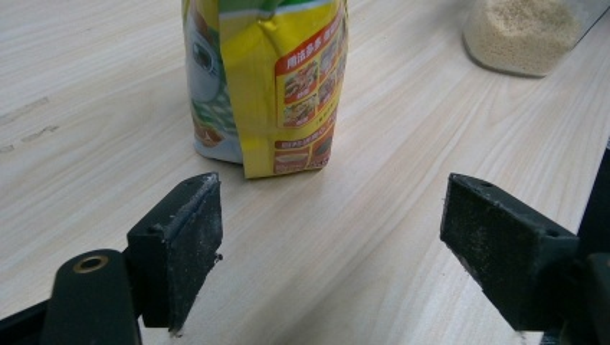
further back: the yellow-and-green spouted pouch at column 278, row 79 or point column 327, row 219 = point column 327, row 219
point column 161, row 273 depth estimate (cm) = 7
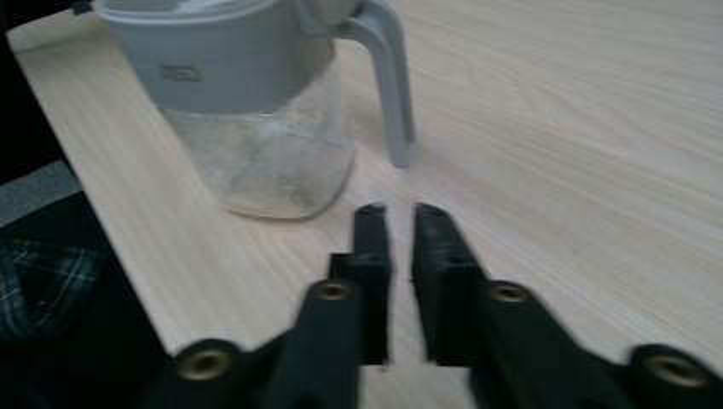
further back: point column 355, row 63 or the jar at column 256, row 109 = point column 355, row 63
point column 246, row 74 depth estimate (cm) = 13
